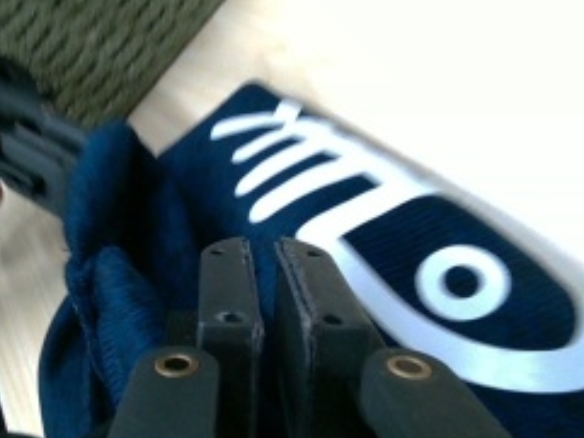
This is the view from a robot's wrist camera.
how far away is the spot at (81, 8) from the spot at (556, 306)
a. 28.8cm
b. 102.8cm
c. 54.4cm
a.
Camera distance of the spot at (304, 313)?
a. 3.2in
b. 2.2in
a.
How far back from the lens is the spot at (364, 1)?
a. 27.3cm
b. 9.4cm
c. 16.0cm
a.
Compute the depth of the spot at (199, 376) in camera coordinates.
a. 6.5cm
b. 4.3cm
a.
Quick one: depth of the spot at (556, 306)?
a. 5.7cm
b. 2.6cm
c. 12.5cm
c.
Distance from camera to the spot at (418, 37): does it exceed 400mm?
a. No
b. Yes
a.
